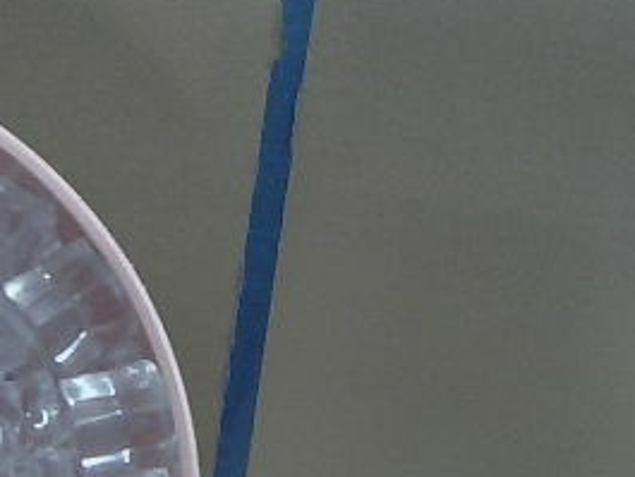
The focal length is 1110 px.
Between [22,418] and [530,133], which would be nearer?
[22,418]

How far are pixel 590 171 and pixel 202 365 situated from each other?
0.426ft

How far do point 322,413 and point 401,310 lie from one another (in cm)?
3.9

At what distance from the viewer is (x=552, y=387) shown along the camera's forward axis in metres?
0.329

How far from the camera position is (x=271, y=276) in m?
0.331

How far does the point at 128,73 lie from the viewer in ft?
1.092

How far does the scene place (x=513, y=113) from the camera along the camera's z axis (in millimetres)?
330

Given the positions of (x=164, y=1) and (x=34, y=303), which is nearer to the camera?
(x=34, y=303)

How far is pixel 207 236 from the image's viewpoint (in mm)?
332

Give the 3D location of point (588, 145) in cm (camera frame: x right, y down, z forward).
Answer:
(8.1, -2.8, 32.9)

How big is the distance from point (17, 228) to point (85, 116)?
0.064 meters

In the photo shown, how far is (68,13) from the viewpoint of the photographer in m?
0.334

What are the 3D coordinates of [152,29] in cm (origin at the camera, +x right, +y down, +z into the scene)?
(-4.9, -6.2, 33.3)

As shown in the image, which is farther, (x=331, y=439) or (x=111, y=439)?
(x=331, y=439)

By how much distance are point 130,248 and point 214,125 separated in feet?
0.144

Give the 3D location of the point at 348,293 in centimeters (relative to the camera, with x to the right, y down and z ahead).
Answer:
(0.9, 1.6, 33.1)

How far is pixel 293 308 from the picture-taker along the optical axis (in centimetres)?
33.1

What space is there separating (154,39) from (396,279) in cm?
10.1

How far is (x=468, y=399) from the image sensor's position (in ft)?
1.081

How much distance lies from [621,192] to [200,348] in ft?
0.441

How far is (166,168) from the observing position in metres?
0.332
